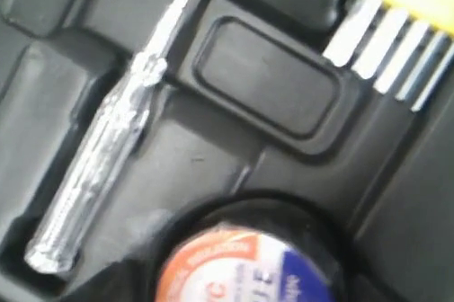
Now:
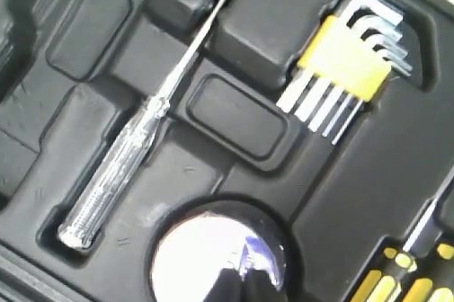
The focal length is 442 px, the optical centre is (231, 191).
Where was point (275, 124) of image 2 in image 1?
[323, 85]
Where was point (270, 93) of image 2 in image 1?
[313, 39]
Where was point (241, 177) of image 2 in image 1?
[275, 166]
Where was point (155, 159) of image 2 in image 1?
[150, 146]
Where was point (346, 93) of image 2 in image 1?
[433, 31]
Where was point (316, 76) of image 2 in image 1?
[384, 8]
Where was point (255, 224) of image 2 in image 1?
[296, 235]
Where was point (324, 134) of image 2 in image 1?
[400, 96]
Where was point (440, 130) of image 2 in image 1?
out of view
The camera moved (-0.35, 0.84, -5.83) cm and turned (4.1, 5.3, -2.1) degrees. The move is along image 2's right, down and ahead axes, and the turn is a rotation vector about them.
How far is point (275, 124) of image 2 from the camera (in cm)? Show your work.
In image 1: (323, 85)
Lens distortion: small
With the camera's turn undone = (323, 85) rotated by (-4.1, -5.3, 2.1) degrees = (283, 122)
Parallax in x = 283 - 275 = 8 px, too small to triangulate
Estimated depth ≈ 19.8 cm
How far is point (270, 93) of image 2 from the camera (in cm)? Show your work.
In image 1: (313, 39)
Lens distortion: small
With the camera's turn undone = (313, 39) rotated by (-4.1, -5.3, 2.1) degrees = (275, 78)
Parallax in y = 78 - 93 = -15 px
Pixels from centre = 78 - 191 = -113 px
Depth = (focal length * move down - pixels from centre * move ahead) / parallax = (442 * 0.84 - (-113) * (-5.83)) / (-15) = (371.28 - 658.79) / (-15) = -287.51 / (-15) = 19.2 cm
